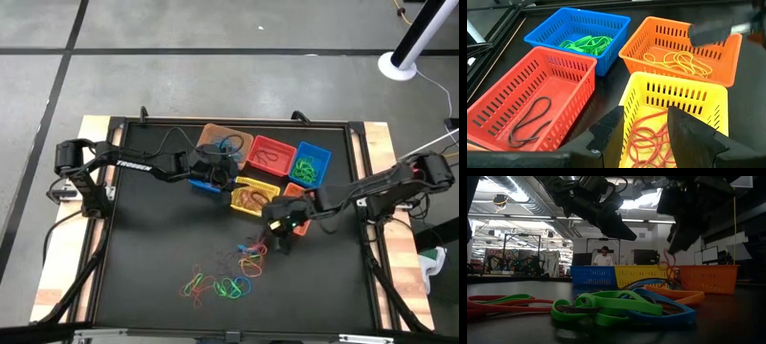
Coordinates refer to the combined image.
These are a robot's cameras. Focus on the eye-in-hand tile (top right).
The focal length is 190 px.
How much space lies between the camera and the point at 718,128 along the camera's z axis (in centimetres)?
19.0

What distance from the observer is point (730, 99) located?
26.3cm

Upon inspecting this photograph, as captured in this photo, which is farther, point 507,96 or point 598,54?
point 598,54

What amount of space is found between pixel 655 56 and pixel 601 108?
0.436 ft

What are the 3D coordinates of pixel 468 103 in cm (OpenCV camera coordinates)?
(-24.2, 3.3, 33.0)

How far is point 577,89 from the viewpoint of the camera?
240 mm

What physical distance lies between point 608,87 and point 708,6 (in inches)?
12.44

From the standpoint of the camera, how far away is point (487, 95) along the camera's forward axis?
255 millimetres

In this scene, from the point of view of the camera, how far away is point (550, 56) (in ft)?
1.002

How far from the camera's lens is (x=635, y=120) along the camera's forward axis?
0.255m

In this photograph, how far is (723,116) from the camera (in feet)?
0.616

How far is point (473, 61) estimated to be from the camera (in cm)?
38.1

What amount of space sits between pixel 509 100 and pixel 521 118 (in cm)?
3.1

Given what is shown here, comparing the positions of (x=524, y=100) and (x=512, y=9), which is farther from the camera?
(x=512, y=9)

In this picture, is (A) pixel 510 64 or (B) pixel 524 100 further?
(A) pixel 510 64

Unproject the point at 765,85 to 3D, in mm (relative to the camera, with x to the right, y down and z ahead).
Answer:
(222, 3, 268)

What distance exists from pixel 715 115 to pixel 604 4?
0.373 m
